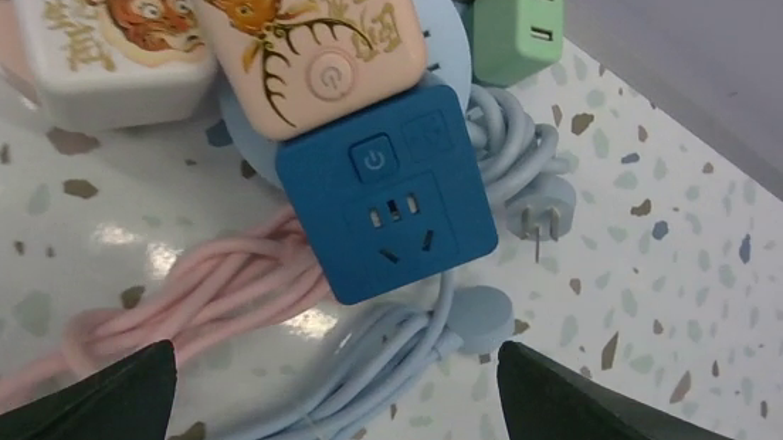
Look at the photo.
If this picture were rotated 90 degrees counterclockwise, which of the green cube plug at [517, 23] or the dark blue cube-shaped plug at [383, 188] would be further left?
the green cube plug
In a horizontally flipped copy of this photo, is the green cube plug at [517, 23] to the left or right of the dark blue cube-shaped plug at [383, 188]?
left
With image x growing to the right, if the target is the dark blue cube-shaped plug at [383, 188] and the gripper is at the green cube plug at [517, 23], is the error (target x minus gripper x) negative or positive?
negative
